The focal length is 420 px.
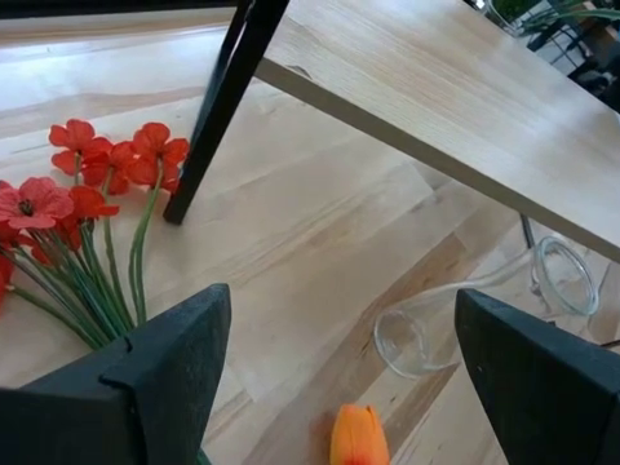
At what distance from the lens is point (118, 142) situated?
0.979ft

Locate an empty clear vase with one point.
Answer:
[423, 331]

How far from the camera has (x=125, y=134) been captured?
0.304 metres

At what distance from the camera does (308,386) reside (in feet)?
0.922

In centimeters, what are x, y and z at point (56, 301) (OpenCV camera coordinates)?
(-14.1, 3.8, 23.1)

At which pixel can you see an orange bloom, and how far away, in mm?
[362, 437], 249 mm

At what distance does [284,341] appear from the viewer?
0.288 m

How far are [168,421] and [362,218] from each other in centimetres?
32.0

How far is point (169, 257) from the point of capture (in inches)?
10.91

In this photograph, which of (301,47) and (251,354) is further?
(251,354)

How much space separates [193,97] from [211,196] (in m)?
0.097

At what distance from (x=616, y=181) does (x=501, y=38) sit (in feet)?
0.483

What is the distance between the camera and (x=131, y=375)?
61 millimetres

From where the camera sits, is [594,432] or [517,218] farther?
[517,218]

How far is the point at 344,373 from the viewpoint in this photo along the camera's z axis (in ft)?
0.980

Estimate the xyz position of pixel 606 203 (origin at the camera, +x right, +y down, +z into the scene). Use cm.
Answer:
(20.9, -2.1, 29.2)

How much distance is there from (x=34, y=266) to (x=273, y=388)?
157 millimetres

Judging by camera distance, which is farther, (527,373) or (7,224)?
(7,224)

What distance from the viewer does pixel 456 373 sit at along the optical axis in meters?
0.348
